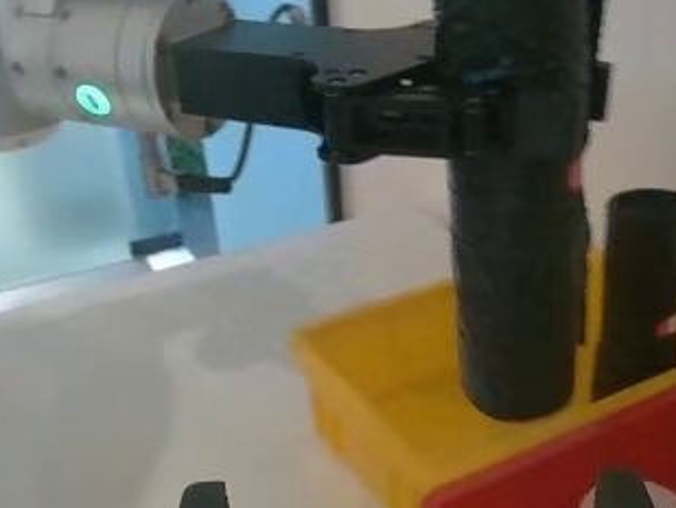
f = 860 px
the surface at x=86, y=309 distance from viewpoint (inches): 29
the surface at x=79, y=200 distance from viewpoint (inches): 97
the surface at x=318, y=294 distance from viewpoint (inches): 29
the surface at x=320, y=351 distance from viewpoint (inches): 22
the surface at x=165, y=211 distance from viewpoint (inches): 103
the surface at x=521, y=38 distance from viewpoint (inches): 10
